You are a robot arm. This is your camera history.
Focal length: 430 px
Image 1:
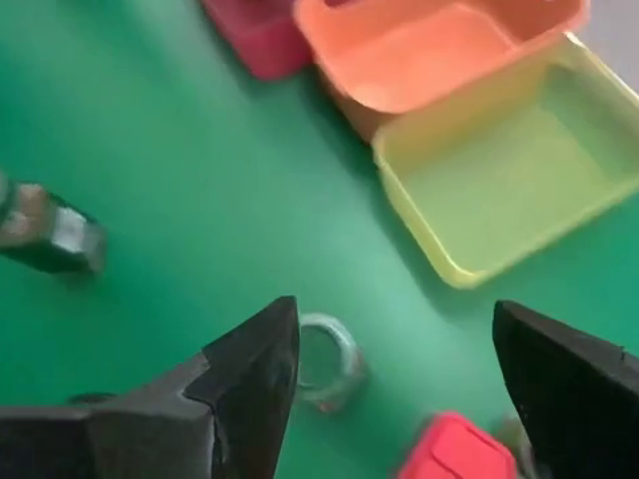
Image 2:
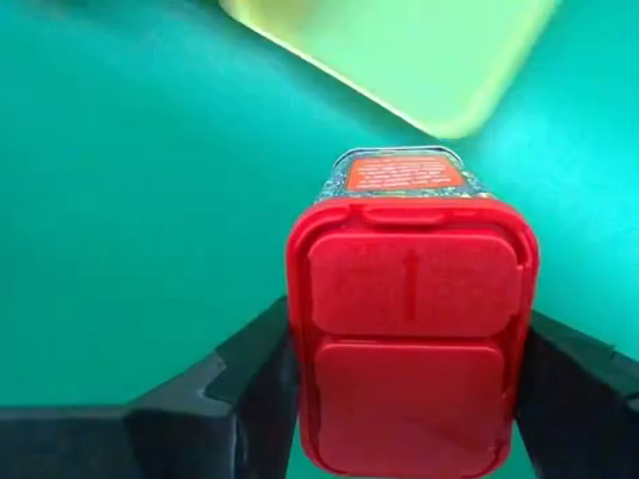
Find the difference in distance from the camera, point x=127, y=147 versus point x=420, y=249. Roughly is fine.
Approximately 21 cm

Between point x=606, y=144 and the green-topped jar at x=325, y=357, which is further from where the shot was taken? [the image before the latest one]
Point x=606, y=144

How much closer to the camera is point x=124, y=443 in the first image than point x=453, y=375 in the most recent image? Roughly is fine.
4 cm

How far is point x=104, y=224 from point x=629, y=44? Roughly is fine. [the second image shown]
Approximately 32 cm

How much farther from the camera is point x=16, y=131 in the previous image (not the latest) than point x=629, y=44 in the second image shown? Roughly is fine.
24 cm

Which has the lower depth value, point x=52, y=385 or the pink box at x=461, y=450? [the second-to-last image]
The pink box at x=461, y=450

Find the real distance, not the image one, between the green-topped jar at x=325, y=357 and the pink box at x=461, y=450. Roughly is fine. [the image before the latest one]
Approximately 8 cm

